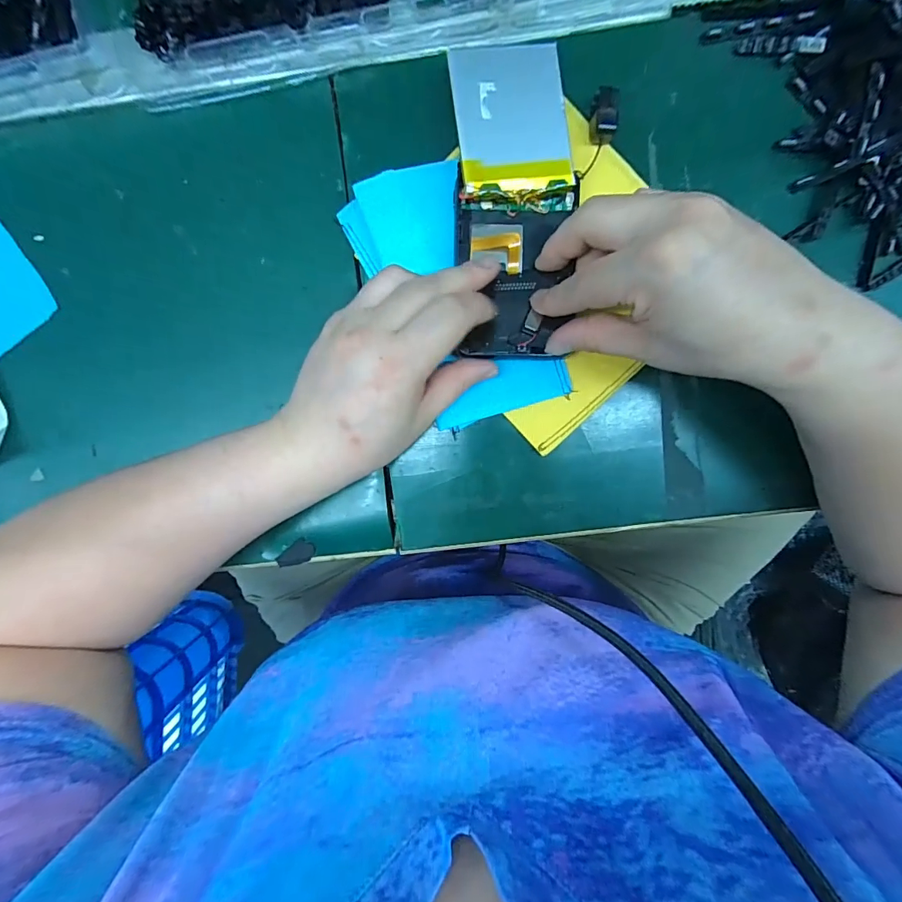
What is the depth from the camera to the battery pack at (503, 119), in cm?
24.9
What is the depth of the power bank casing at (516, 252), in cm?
25.8
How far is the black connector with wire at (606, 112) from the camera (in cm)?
25.1
